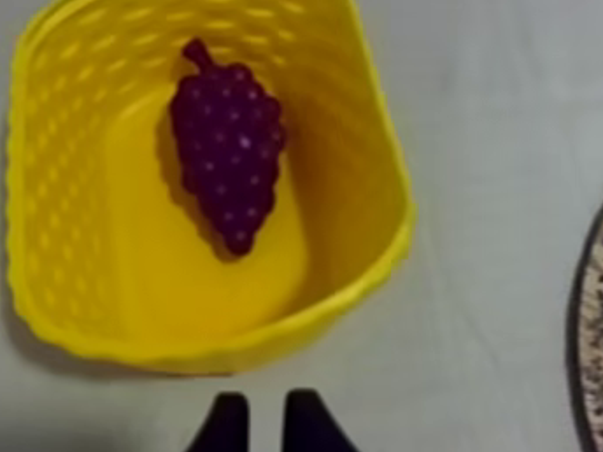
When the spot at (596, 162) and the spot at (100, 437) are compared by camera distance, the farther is the spot at (596, 162).
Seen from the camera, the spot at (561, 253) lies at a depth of 42.0 cm.
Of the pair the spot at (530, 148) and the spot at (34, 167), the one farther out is the spot at (530, 148).
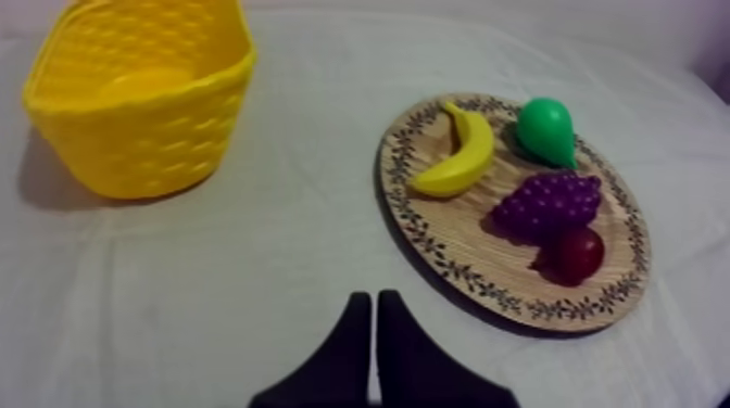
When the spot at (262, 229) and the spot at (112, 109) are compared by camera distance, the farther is the spot at (262, 229).
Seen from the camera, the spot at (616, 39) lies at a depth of 83.1 cm.
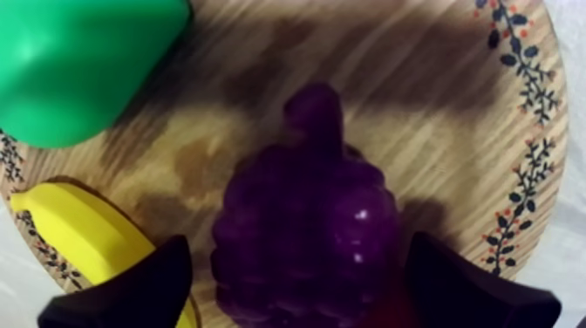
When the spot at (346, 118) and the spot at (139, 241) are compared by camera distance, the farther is the spot at (139, 241).
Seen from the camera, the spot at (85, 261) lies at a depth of 14.2 cm.
